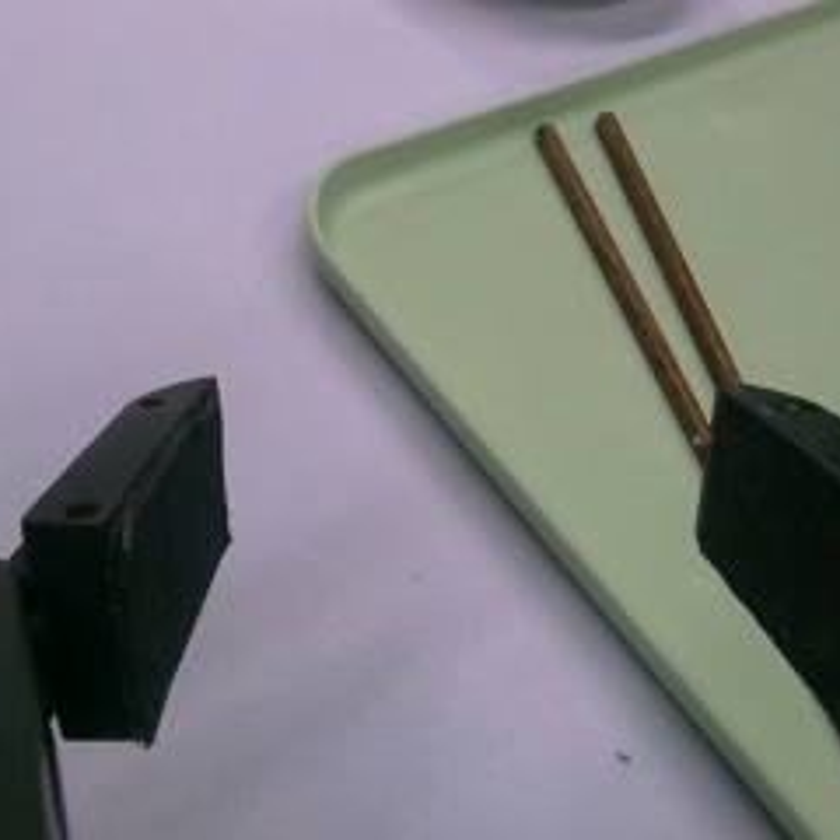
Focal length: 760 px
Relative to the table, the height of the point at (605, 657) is 0.0 cm.
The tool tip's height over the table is 6.8 cm.
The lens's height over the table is 16.3 cm.
